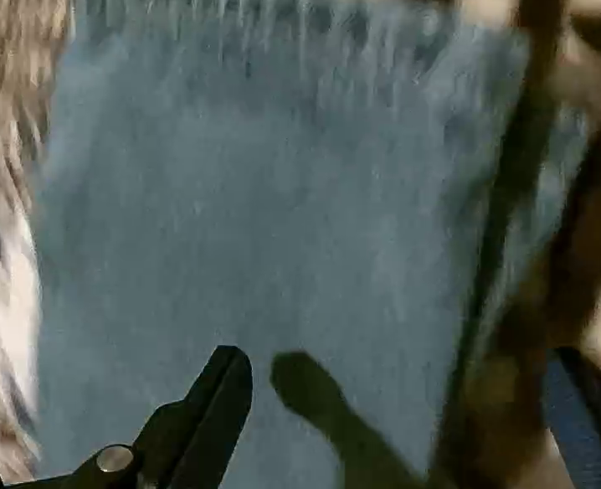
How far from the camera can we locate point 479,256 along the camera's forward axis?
4.20 inches

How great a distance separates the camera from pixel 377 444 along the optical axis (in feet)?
0.41

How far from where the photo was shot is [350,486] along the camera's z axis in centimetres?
13.2

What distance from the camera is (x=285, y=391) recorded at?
0.14 metres

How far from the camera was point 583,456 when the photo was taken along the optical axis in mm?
74

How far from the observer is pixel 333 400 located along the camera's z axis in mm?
132

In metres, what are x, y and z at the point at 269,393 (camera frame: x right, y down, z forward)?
(-0.009, 0.042, 0.143)

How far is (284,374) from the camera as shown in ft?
0.46

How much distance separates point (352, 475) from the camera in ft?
0.43

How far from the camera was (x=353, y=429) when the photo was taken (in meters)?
0.13
